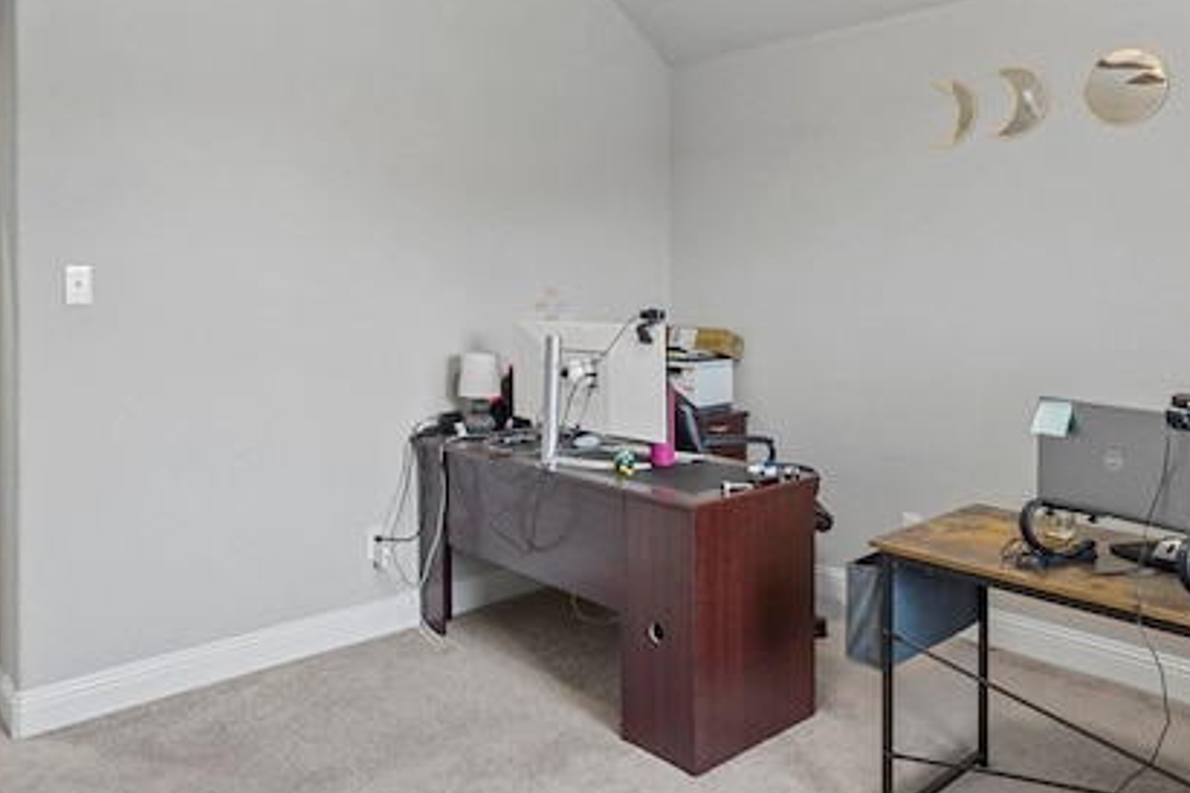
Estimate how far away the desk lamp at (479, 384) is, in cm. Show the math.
Edges: (481, 350), (475, 428)
Actual size ≈ 31.0 cm
Size in the image = √((481 - 475)² + (428 - 350)²) = 78 px
Focal length ≈ 950 px
Depth = focal length · actual size / size in the image = 950 · 31.0 / 78 = 377.6 cm
